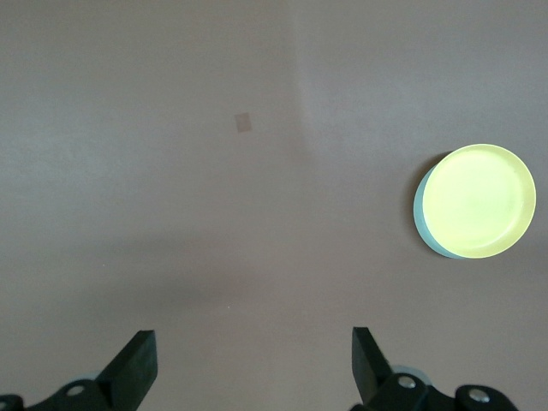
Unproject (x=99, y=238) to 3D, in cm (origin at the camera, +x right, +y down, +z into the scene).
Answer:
(-30.6, 5.1, 57.0)

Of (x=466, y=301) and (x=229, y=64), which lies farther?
(x=466, y=301)

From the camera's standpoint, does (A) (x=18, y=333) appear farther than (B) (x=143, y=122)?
Yes

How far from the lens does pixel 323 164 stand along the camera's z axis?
22.00 inches

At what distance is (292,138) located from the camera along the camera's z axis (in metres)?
0.553

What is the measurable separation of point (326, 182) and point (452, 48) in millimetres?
300

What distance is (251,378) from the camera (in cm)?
60.1

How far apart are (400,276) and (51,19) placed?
719 millimetres

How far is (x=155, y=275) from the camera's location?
0.578 metres

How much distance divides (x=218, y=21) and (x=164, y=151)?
227 mm

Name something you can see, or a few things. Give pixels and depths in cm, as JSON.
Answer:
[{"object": "green plate", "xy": [481, 201], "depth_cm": 55.6}]

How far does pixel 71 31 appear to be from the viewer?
0.532 meters

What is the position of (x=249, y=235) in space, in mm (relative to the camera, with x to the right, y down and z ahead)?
(-46, 44, 571)

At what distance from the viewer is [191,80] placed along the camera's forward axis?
1.777 feet

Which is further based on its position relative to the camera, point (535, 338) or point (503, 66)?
point (535, 338)

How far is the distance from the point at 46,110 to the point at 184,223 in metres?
0.293

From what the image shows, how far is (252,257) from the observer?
57.5 cm

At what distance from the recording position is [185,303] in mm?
584
